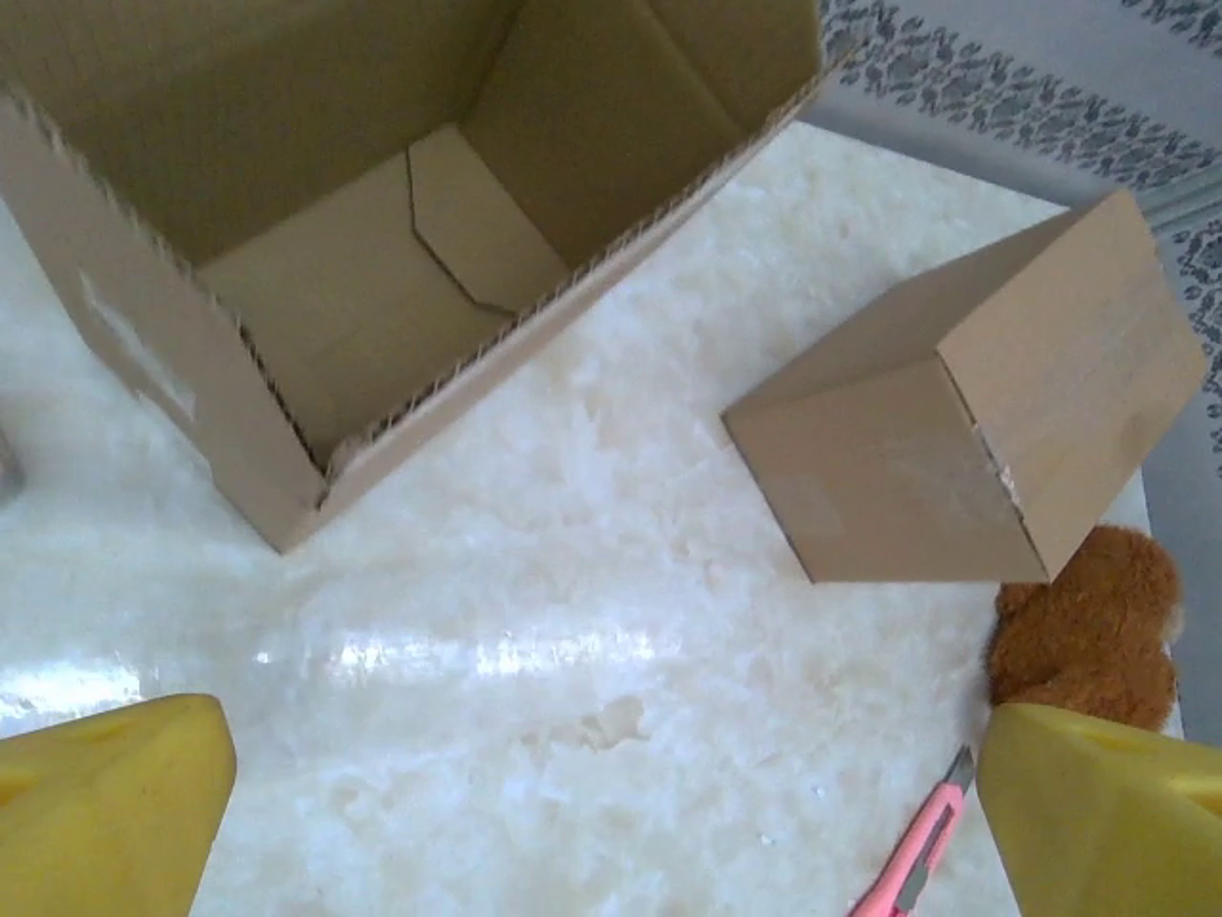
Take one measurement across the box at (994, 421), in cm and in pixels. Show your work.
True size ≈ 27.8 cm
Edges: (784, 527), (1188, 325)
Size in pixels = √((1188 − 784)² + (527 − 325)²) = 452 px
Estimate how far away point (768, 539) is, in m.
0.497
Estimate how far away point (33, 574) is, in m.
0.315
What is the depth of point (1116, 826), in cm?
7.1
